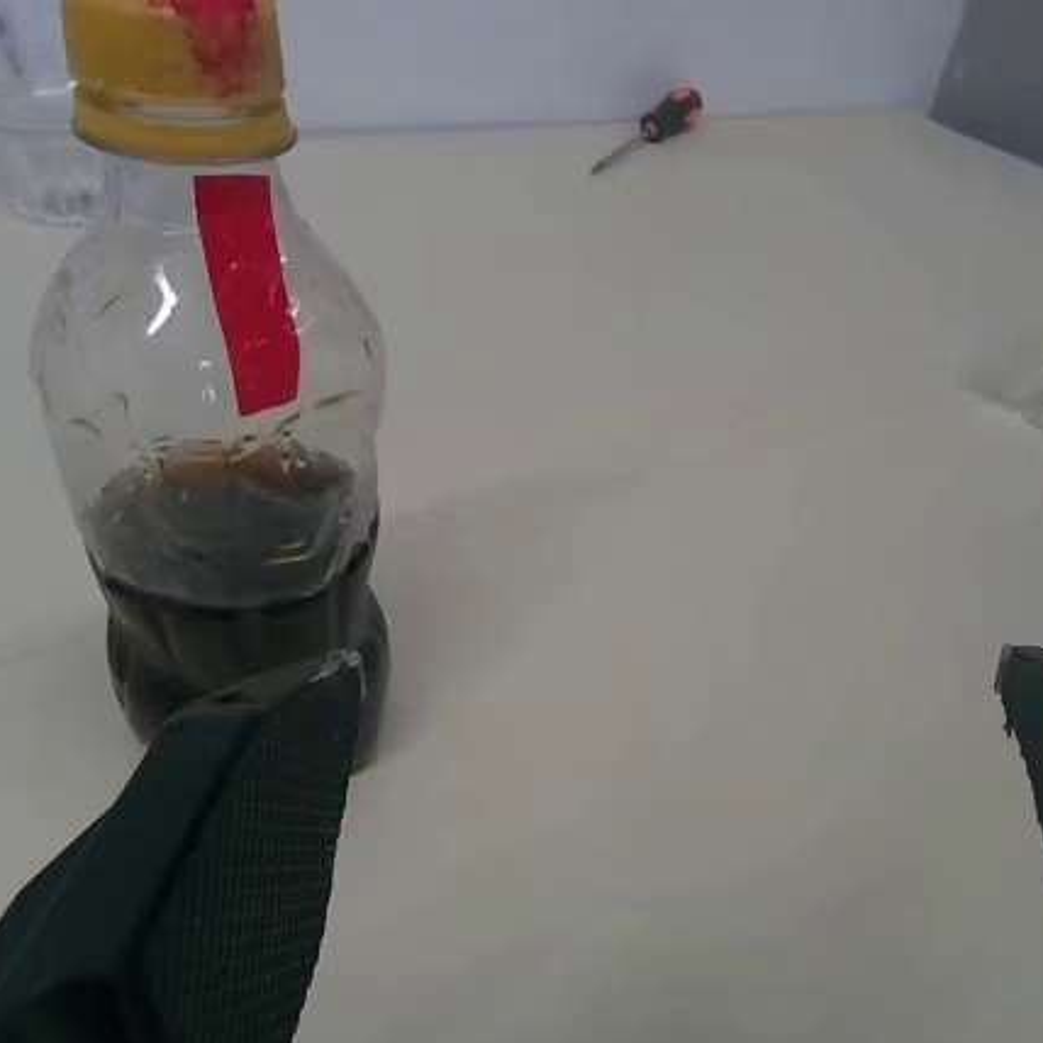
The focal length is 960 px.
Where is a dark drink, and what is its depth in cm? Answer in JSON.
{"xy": [235, 588], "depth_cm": 17.6}
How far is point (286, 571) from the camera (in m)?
0.178
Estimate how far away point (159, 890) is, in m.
0.061
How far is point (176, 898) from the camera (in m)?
0.061
